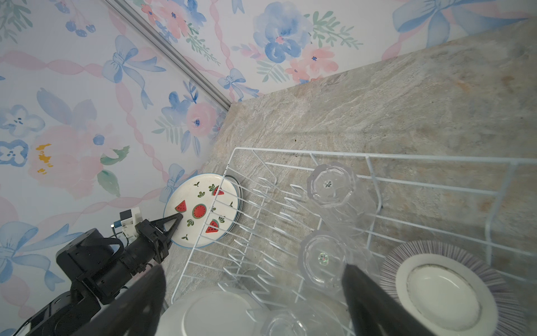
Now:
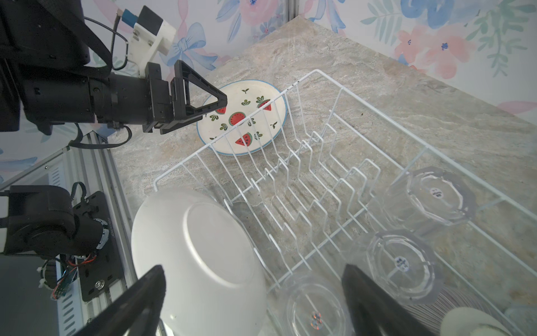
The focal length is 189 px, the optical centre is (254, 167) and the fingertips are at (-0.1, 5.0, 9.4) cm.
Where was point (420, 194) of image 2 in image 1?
[320, 191]
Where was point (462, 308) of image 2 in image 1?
[404, 262]
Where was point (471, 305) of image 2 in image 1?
[413, 254]
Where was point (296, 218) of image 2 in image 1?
[287, 258]
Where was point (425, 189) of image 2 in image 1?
[320, 186]
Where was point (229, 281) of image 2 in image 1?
out of view
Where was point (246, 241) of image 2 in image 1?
[246, 307]
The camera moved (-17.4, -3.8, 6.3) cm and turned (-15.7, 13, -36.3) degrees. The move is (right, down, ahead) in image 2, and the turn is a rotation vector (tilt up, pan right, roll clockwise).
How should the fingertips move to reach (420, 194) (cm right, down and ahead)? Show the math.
In image 1: (320, 191)
Lens distortion: small
Without the rotation = (320, 191) rotated by (15.7, -13, 36.3) degrees = (267, 162)
Disparity in x = 267 − 420 = -153 px
Pixels from centre = 267 − 254 = 13 px
Depth = (focal length × move right − pixels from centre × move ahead) / disparity = (189 × (-17.4) − 13 × 6.3) / (-153) = (-3288.6 − 81.9) / (-153) = -3370.5 / (-153) = 22.0 cm
Right of the camera ≈ 19.5 cm
Down from the camera ≈ 2.9 cm
Offset = (right, down, depth) − fingertips = (19.5, 2.9, 22.0) − (-0.1, 5.0, 9.4) = (19.6, -2.1, 12.6) cm
Between the fingers? no
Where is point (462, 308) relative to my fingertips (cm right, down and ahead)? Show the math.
In image 1: (404, 262)
Lens distortion: small
Without the rotation = (404, 262) rotated by (15.7, -13, 36.3) degrees = (283, 243)
Disparity in x = 283 − 462 = -179 px
Pixels from centre = 283 − 254 = 29 px
Depth = (focal length × move right − pixels from centre × move ahead) / disparity = (189 × (-17.4) − 29 × 6.3) / (-179) = (-3288.6 − 182.7) / (-179) = -3471.3 / (-179) = 19.4 cm
Right of the camera ≈ 21.5 cm
Down from the camera ≈ 13.5 cm
Offset = (right, down, depth) − fingertips = (21.5, 13.5, 19.4) − (-0.1, 5.0, 9.4) = (21.6, 8.5, 10.0) cm
Between the fingers? no
